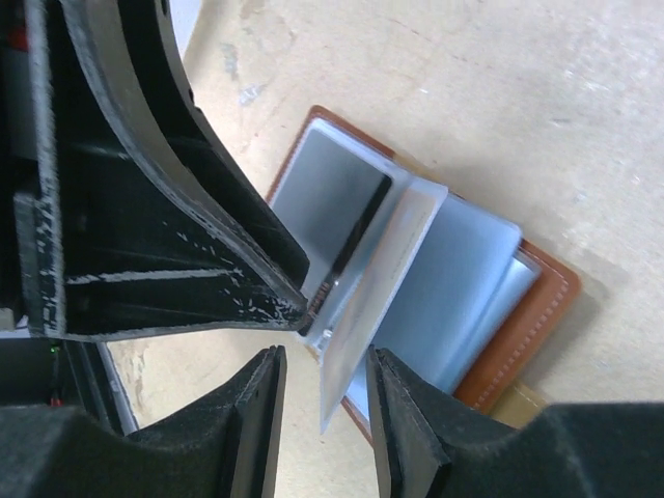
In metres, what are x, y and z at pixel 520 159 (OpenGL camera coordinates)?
(0.070, 0.034, -0.169)

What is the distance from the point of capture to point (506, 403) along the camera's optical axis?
153 mm

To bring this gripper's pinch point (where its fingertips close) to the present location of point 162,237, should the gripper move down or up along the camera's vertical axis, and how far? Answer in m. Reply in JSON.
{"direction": "up", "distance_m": 0.032}

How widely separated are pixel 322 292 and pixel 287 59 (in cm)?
14.6

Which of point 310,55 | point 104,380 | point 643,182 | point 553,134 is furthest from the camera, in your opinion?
point 104,380

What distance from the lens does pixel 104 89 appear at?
0.099m

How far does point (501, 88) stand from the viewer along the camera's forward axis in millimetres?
176

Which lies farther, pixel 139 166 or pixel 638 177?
pixel 638 177

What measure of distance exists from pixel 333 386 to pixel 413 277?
5.0 cm

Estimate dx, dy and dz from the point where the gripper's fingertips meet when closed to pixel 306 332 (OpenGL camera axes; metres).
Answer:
(-0.010, -0.011, -0.061)

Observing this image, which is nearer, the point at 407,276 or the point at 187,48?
the point at 407,276

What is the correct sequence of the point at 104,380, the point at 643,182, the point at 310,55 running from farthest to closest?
the point at 104,380 > the point at 310,55 > the point at 643,182

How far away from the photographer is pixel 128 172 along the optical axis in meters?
0.122

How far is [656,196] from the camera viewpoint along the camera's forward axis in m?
0.139

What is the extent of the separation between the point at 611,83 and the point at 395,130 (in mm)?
87

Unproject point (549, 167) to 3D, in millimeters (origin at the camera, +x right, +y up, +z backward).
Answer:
(78, 29, -161)

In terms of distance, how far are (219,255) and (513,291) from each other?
0.095m

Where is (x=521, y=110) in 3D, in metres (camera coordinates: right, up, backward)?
(0.072, 0.052, -0.170)

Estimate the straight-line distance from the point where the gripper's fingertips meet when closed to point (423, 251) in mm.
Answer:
50

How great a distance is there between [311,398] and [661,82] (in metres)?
0.190

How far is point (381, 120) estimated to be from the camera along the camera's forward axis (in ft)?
0.704

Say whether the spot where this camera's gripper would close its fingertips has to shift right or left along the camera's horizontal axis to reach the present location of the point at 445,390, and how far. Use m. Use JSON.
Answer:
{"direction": "right", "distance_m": 0.041}

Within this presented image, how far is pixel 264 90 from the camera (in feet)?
0.916

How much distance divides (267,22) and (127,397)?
11.65 inches

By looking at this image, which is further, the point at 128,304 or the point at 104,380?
the point at 104,380

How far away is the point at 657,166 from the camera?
0.139 meters

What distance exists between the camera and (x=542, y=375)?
0.154 metres
